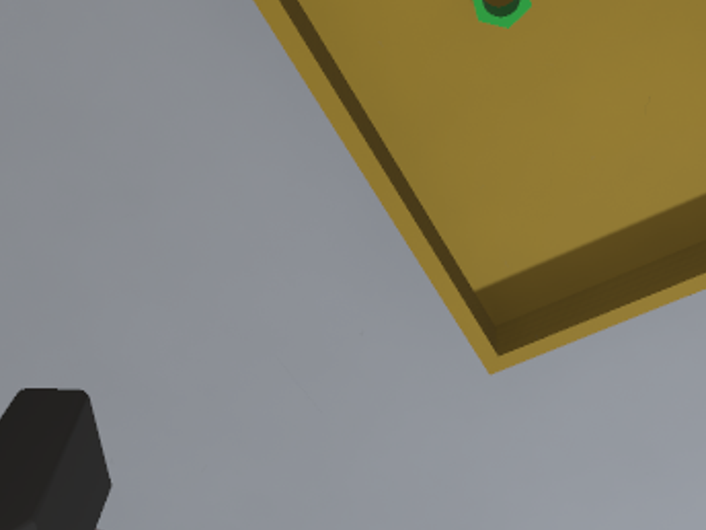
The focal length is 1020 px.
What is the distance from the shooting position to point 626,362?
37.6 centimetres

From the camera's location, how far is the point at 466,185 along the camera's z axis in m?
0.334

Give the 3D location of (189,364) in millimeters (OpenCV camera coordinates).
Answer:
(-60, 37, 386)

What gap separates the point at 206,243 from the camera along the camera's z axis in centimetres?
35.5

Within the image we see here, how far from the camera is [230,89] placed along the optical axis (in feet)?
1.058

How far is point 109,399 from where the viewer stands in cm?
39.8

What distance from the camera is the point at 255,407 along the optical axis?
0.397 m

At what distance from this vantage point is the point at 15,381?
15.53 inches

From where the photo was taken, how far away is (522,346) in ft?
1.145
